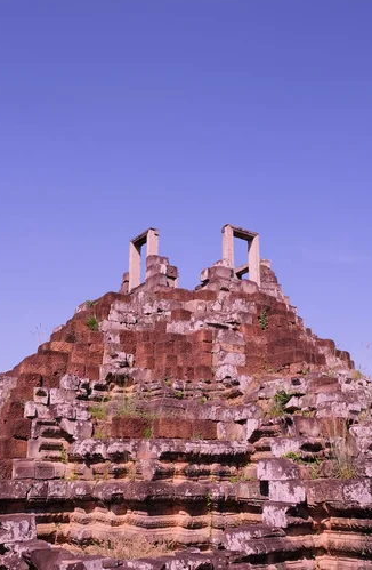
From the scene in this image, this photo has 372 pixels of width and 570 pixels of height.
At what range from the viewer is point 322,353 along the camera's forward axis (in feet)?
49.4

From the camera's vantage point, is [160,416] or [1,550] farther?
[160,416]

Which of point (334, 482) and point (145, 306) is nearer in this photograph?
point (334, 482)

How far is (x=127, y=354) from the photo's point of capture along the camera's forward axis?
554 inches

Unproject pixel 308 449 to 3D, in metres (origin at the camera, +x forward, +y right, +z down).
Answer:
(10.09, 1.99, 2.66)

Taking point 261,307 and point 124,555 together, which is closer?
point 124,555

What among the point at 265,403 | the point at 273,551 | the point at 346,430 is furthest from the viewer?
the point at 265,403

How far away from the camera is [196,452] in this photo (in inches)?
442

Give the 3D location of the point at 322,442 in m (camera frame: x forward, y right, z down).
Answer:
(10.12, 2.21, 2.56)

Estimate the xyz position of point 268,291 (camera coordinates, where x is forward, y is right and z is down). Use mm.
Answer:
(20650, 2764, 233)

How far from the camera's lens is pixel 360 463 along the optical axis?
926 cm

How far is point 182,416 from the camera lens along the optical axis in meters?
12.4

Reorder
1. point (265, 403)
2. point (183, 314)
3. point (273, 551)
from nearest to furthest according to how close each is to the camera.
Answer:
point (273, 551) < point (265, 403) < point (183, 314)

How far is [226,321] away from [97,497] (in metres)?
5.36

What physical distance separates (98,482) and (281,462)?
3644mm

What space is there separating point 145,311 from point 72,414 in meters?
3.90

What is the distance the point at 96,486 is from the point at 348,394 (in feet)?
15.8

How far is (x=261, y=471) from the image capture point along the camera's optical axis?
9.89 meters

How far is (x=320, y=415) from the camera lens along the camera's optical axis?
1085 cm

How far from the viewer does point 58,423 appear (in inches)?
481

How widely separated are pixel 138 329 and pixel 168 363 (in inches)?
63.0

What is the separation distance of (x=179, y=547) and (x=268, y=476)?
1988mm

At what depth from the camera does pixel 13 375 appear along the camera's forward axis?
14.8 m
